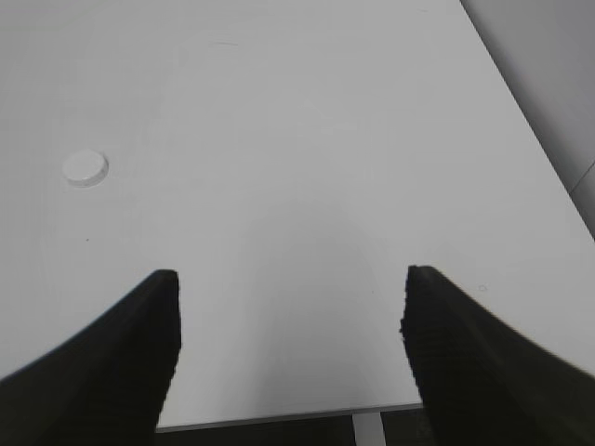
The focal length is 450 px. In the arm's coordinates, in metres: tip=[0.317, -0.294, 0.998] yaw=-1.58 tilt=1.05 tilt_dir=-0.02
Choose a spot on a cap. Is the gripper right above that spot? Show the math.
Cap: pixel (85, 167)
Where the gripper would land: below the image
Offset right in the image: about -0.195 m
Offset up in the image: about 0.245 m
Image right, in the arm's axes = (cos(yaw), sin(yaw)) = (cos(-1.58), sin(-1.58)) = (-0.009, -1.000)
Image up, in the arm's axes = (-sin(yaw), cos(yaw)) = (1.000, -0.009)
Move = offset right * image right + offset up * image up = -0.195 * (-0.009, -1.000) + 0.245 * (1.000, -0.009) = (0.247, 0.193) m
Target = tip + move = (0.317, -0.294) + (0.247, 0.193) = (0.564, -0.101) m
Length of the move = sqrt(0.247^2 + 0.193^2) = 0.313 m
Lined up (within 0.02 m)? 0.313 >= 0.02, so no
